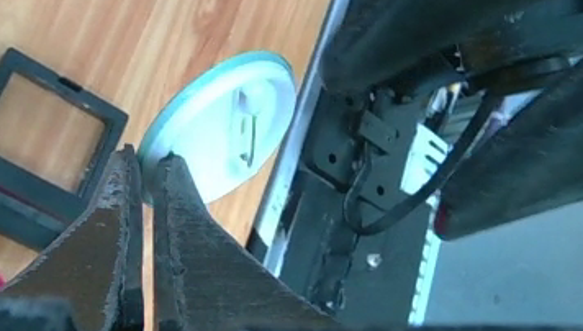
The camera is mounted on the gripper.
I'm trying to tell which is farther from the camera, point [12, 97] or point [369, 315].
1: point [369, 315]
2: point [12, 97]
1
Please tell me the depth of point [190, 302] as seen from the camera.
1: 1.6 cm
2: 7.7 cm
3: 0.8 cm
4: 3.6 cm
2
Depth to point [578, 192], please.
1: 62.8 cm
2: 29.2 cm
3: 13.6 cm
3
How far is point [569, 125] from where the picture was taken?
1: 29.7 cm
2: 7.5 cm
3: 11.9 cm
4: 18.8 cm
3
